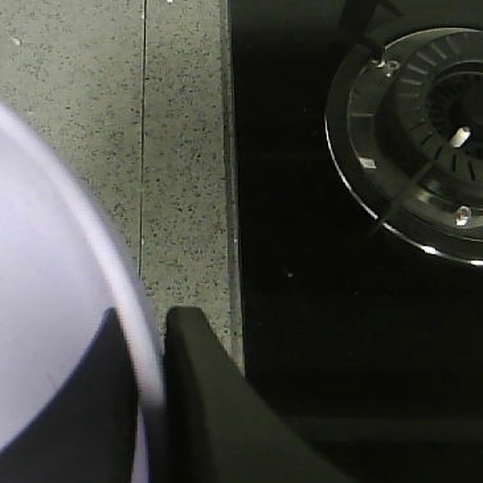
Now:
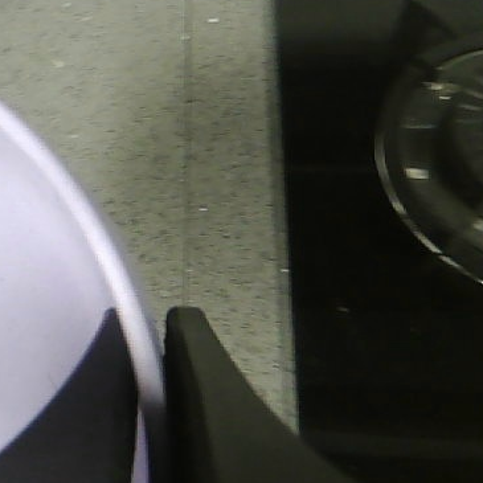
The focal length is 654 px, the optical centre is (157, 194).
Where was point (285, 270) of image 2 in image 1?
[235, 240]
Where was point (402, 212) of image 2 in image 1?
[348, 185]
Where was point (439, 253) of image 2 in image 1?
[381, 221]
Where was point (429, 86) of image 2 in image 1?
[375, 64]
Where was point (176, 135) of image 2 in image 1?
[133, 112]
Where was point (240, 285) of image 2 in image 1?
[193, 254]
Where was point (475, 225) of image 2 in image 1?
[415, 194]
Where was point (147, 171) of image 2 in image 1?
[104, 146]
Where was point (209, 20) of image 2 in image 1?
[166, 0]
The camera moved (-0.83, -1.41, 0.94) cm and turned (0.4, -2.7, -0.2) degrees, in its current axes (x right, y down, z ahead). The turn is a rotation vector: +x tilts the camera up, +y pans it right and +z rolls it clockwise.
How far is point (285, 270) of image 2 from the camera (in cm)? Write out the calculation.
In image 1: (235, 240)
Lens distortion: small
With the camera's turn undone = (235, 240) rotated by (-0.4, 2.7, 0.2) degrees = (266, 245)
Parallax in y = 245 − 270 = -25 px
Pixels from centre = 245 − 194 = 51 px
Depth = (focal length × move down − pixels from centre × move ahead) ÷ parallax = (654 × (-1.41) − 51 × 0.94) ÷ (-25) = (-922.14 − 47.94) ÷ (-25) = -970.08 ÷ (-25) = 38.8 cm
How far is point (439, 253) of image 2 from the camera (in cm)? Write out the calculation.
In image 1: (381, 221)
Lens distortion: small
With the camera's turn undone = (381, 221) rotated by (-0.4, 2.7, 0.2) degrees = (416, 227)
Parallax in y = 227 − 253 = -26 px
Pixels from centre = 227 − 194 = 33 px
Depth = (focal length × move down − pixels from centre × move ahead) ÷ parallax = (654 × (-1.41) − 33 × 0.94) ÷ (-26) = (-922.14 − 31.02) ÷ (-26) = -953.16 ÷ (-26) = 36.7 cm
